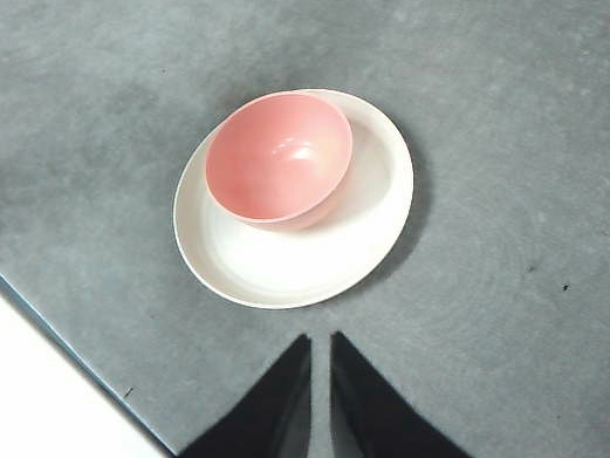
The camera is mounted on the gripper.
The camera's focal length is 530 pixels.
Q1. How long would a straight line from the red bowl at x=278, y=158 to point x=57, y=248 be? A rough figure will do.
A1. 22 centimetres

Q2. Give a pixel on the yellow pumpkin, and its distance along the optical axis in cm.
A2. not in this picture

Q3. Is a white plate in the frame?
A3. yes

